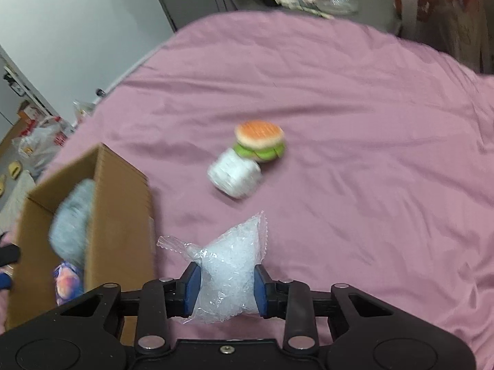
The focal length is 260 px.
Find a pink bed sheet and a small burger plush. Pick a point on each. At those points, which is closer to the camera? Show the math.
Pink bed sheet: pixel (378, 196), depth ≈ 20.9 cm
Small burger plush: pixel (260, 141), depth ≈ 23.4 cm
Comparison: 20.9 < 23.4
Closer to the camera: pink bed sheet
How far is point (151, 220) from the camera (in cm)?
25.0
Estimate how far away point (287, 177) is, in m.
0.248
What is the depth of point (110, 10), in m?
0.978
